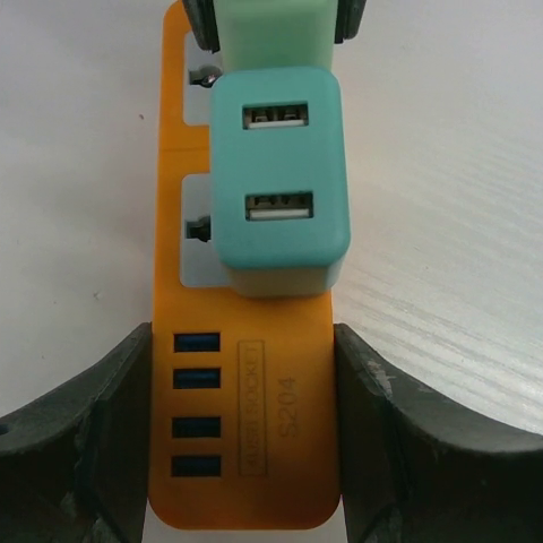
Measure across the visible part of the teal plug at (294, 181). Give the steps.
Physical span ~ 2.4 cm
Endpoints: (212, 186), (345, 178)
Apparent span = sqrt((345 - 212)**2 + (186 - 178)**2) = 133 px
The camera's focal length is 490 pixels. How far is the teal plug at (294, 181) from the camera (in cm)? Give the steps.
Distance from the camera = focal length * physical span / apparent span = 490 * 2.4 / 133 = 8.8 cm
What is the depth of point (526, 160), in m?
0.17
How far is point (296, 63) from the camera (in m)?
0.10
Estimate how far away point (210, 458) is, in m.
0.12
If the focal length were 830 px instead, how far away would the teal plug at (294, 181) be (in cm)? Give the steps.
Distance from the camera = focal length * physical span / apparent span = 830 * 2.4 / 133 = 15.0 cm
